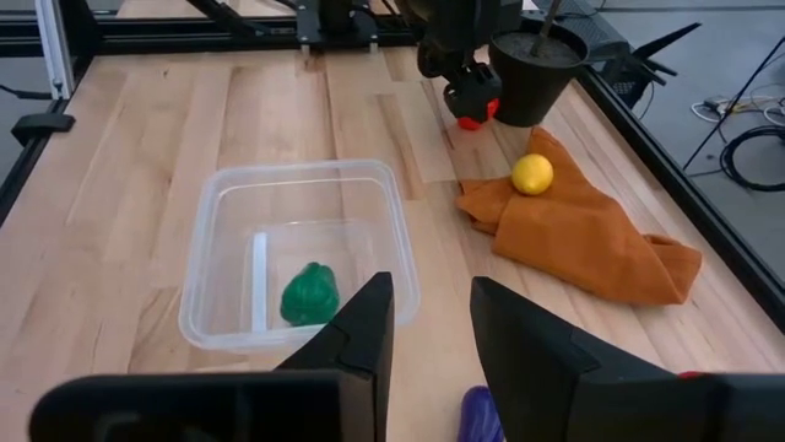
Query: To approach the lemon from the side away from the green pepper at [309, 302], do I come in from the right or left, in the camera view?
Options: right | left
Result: right
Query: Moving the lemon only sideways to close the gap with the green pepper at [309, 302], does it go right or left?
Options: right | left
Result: left
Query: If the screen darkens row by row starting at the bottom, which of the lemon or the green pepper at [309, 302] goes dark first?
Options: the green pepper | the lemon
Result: the green pepper
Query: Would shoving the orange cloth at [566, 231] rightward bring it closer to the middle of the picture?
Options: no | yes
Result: no
